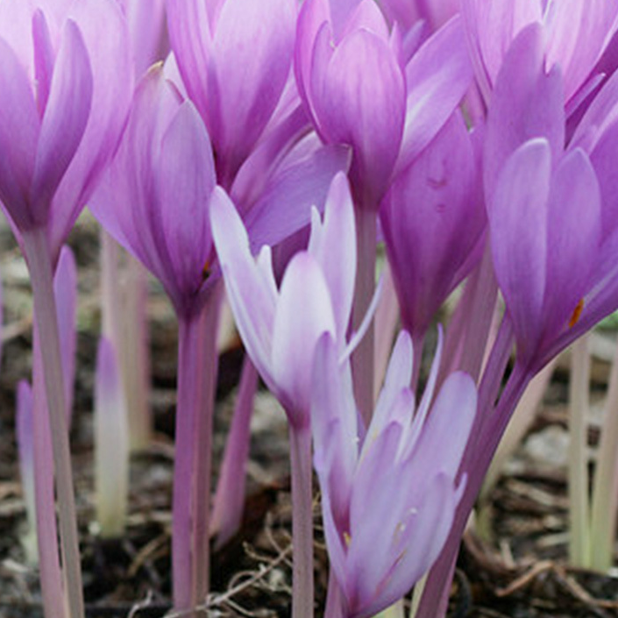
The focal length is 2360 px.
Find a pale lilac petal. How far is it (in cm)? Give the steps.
Position in the image: (523, 238)
Endpoints: (523, 145), (523, 355)
Apparent size = 355 - 145 = 210 px
True size ≈ 4.2 cm
Depth = focal length · true size / apparent size = 2360 · 4.2 / 210 = 47.2 cm
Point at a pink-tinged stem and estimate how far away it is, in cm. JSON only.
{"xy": [65, 480], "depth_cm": 52.1}
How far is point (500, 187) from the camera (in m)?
0.473
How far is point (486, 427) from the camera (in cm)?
50.8
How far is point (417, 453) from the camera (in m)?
0.475
